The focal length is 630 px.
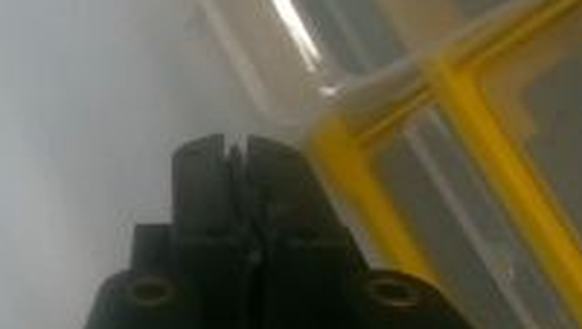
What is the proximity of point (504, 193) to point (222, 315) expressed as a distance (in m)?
0.166

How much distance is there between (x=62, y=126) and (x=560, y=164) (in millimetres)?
211

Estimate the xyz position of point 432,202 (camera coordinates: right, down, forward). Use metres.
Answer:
(0.056, 0.015, 0.275)

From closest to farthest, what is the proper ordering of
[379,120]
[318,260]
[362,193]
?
[318,260] < [379,120] < [362,193]

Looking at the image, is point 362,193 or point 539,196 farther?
point 362,193

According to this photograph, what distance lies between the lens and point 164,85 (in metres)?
0.316

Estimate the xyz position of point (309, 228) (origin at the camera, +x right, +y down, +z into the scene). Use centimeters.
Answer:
(0.2, 0.8, 8.3)

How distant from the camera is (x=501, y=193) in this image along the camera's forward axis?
0.228 meters

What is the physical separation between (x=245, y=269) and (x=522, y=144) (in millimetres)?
159

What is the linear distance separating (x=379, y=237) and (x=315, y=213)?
228 mm

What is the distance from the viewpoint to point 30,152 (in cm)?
28.9

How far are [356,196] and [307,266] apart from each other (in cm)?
23.1

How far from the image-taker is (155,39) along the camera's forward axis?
320mm

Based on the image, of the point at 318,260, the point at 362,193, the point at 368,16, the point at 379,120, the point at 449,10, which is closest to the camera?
the point at 318,260

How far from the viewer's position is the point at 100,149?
29.9 centimetres

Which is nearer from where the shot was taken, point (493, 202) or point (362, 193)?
point (493, 202)

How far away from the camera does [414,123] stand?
241mm

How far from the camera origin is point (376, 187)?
30.6cm

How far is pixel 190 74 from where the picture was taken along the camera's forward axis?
32.1 centimetres

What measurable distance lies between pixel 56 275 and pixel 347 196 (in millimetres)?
143

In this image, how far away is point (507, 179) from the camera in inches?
8.78

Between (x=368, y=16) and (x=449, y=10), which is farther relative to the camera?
(x=368, y=16)

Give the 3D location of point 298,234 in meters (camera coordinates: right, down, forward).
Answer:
(0.001, 0.009, 0.082)
